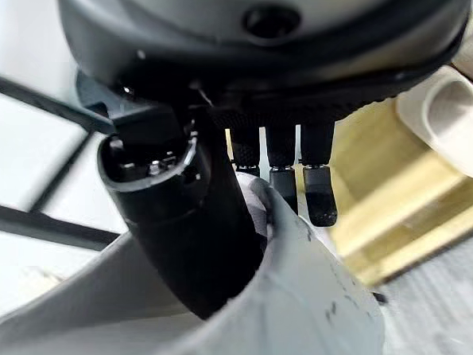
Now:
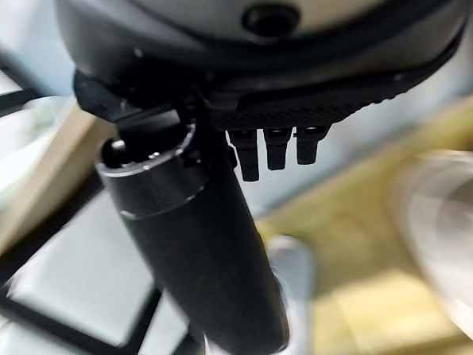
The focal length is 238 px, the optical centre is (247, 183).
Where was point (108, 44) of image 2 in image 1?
on the gripper
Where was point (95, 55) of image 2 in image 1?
on the gripper
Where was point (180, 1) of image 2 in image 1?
on the gripper
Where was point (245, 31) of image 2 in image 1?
on the gripper
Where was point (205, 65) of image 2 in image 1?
on the gripper
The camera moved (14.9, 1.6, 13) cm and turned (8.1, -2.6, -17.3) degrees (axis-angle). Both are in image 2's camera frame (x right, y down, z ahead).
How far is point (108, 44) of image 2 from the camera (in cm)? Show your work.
In image 1: it moves with the camera, so can't triangulate
Estimated depth ~ 4.6 cm
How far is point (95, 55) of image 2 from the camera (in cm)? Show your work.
In image 1: it moves with the camera, so can't triangulate
Estimated depth ~ 4.8 cm
